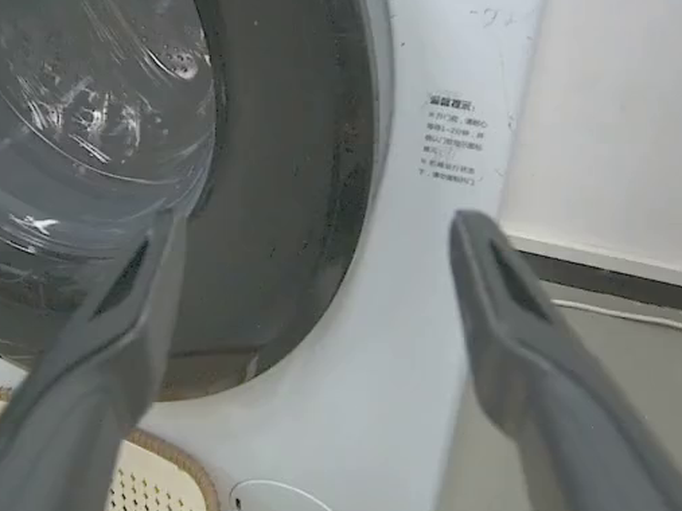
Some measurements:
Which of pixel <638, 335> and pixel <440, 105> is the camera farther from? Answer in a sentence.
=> I'd go with pixel <638, 335>.
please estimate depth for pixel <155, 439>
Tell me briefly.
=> 558 millimeters or so.
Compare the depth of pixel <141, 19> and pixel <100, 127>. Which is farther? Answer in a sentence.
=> I think pixel <100, 127>.
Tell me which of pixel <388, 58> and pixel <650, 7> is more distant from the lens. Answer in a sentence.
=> Pixel <650, 7> sits farther back.
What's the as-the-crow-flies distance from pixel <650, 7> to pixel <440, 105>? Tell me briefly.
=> Straight line: 571 millimeters.
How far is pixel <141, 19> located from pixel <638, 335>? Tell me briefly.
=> Roughly 790 millimeters in a straight line.
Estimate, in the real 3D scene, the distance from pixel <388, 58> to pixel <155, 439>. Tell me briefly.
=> Roughly 394 millimeters.
